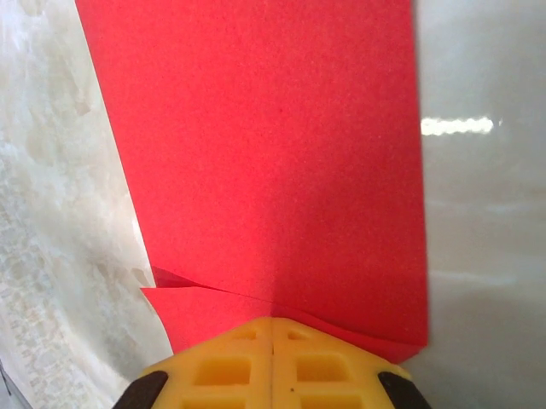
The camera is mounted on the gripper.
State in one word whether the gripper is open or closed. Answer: Closed
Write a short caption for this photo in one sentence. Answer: Yellow gripper fingers at the edge of a bright red sheet on a glossy, marbled surface.
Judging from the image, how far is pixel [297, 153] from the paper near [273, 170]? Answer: roughly 0.008m
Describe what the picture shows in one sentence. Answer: A flat red sheet that looks like paper lies on a shiny, pale marbled surface, with a fold or flap at its lower end beside yellow gripper fingers.
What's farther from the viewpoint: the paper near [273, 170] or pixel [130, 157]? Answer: pixel [130, 157]
